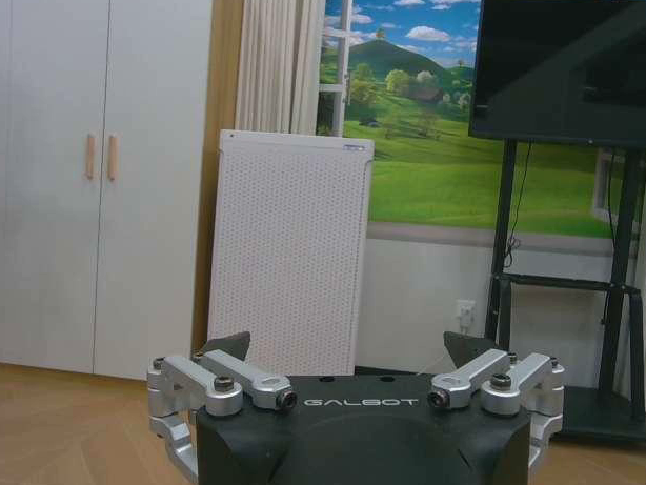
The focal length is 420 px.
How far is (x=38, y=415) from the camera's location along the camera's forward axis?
1425mm

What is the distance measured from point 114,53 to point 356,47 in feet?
3.344

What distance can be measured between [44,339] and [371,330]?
4.517ft

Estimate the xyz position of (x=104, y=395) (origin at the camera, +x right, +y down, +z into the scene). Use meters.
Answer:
(-0.844, 0.591, 1.595)

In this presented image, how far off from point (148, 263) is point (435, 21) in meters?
1.614

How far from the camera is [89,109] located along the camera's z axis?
5.046 feet

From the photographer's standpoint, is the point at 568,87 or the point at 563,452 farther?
the point at 568,87

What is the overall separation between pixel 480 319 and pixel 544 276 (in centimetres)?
35.2

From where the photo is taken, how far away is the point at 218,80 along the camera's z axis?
1.595 m

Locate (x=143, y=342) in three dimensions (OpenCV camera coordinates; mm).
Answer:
(-683, 382, 1576)

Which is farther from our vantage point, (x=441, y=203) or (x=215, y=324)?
(x=441, y=203)

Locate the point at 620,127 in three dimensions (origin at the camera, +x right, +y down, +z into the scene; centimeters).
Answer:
(116.4, -45.0, 160.2)

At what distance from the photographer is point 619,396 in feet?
5.863

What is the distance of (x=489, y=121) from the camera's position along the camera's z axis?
1629 mm

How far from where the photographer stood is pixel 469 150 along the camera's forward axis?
1887mm

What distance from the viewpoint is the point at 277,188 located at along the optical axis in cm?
146.9

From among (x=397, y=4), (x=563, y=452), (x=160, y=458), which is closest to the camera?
(x=160, y=458)

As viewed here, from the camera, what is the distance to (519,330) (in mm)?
1916

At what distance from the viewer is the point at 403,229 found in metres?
1.945

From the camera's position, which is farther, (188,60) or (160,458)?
(188,60)

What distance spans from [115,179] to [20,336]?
2.397 feet

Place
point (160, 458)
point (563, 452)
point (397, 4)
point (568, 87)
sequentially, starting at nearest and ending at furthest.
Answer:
point (160, 458) → point (563, 452) → point (568, 87) → point (397, 4)

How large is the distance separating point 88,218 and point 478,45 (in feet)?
5.392
